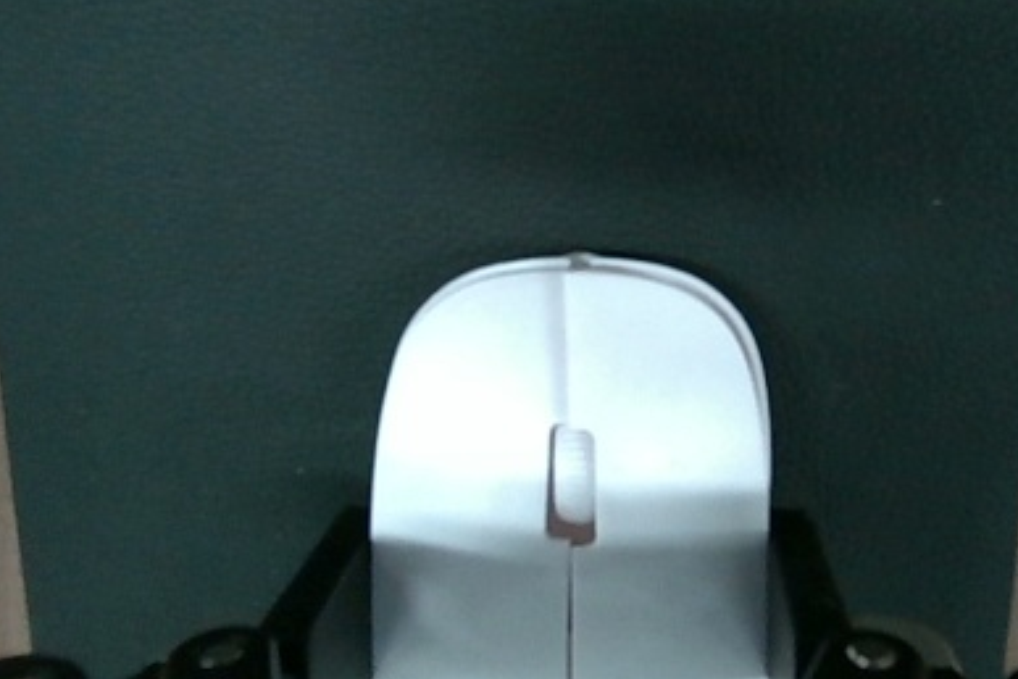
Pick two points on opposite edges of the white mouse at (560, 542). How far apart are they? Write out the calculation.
Real size ≈ 5.5 cm
Endpoints: (374, 542), (766, 542)
Apparent size = 766 − 374 = 392 px
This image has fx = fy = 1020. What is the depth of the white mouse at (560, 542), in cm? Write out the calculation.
Distance = focal length × real size / apparent size = 1020 × 5.5 / 392 = 14.3 cm
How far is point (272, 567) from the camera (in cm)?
16.8
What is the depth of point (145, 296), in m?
0.158
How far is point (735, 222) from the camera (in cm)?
15.4
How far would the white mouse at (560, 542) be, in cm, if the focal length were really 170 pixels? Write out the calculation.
Distance = focal length × real size / apparent size = 170 × 5.5 / 392 = 2.4 cm
